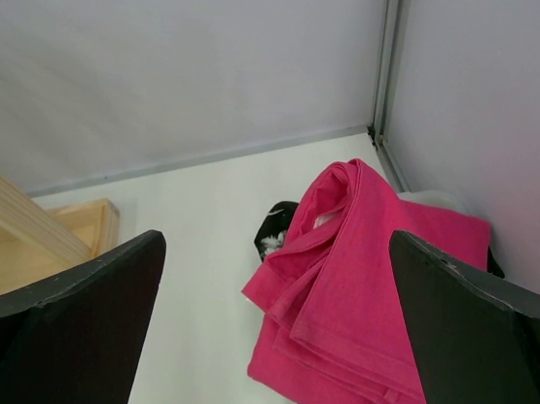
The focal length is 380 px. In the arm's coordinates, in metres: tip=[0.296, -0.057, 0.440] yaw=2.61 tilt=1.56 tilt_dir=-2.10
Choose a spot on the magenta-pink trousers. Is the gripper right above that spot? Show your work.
Magenta-pink trousers: pixel (364, 288)
Going straight down, the gripper lands at: (309, 390)
Gap right in the image ~ 0.059 m
Gap up in the image ~ 0.074 m
Image right, in the arm's axes = (cos(yaw), sin(yaw)) = (cos(2.61), sin(2.61)) = (-0.862, 0.507)
Image up, in the arm's axes = (-sin(yaw), cos(yaw)) = (-0.507, -0.862)
Move = gap right * image right + gap up * image up = 0.059 * (-0.862, 0.507) + 0.074 * (-0.507, -0.862) = (-0.088, -0.034) m
Goal = tip + move = (0.296, -0.057) + (-0.088, -0.034) = (0.208, -0.091) m
Length of the move = sqrt((-0.088)**2 + (-0.034)**2) = 0.094 m
Lined up (within 0.02 m)? 0.094 >= 0.02, so no
